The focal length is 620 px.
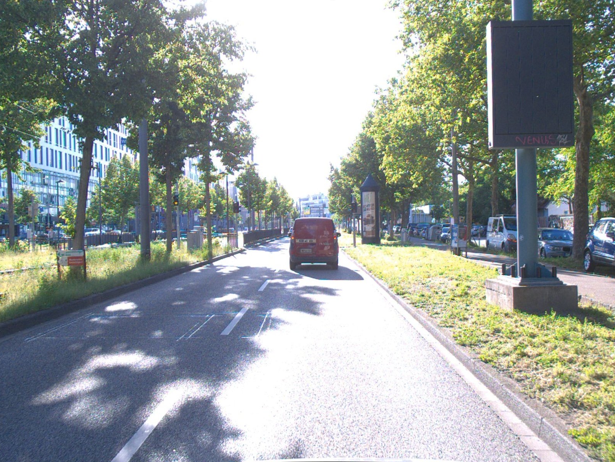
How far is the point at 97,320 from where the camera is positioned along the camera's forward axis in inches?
399

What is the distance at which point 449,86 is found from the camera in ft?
63.1

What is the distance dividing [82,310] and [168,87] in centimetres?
638

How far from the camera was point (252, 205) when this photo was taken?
180 ft

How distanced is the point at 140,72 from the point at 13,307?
6.88m

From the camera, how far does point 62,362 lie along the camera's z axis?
7.13 m

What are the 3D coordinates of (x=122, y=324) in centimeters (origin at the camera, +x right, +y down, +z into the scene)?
(-287, 139, 976)

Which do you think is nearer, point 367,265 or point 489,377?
point 489,377

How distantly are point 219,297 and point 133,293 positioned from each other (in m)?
2.34

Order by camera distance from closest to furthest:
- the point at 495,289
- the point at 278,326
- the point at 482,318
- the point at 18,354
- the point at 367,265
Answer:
the point at 18,354 → the point at 482,318 → the point at 278,326 → the point at 495,289 → the point at 367,265

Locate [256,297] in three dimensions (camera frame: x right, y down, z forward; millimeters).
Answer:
(-1099, 1363, 13481)

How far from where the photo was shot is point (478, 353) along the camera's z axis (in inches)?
273

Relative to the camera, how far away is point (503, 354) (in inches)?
263

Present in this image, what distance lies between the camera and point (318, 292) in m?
14.1

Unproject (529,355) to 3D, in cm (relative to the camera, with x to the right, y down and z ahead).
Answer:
(236, 126, 652)

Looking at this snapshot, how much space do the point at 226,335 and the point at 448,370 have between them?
11.0 ft

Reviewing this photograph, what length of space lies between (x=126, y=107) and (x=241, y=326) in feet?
22.2

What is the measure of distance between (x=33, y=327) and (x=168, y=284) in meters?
6.96

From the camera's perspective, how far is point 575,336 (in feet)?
23.2

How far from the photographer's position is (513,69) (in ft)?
31.8

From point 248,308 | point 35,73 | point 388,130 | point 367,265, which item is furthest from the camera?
point 388,130

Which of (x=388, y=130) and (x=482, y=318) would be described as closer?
(x=482, y=318)

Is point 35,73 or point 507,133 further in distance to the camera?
point 35,73
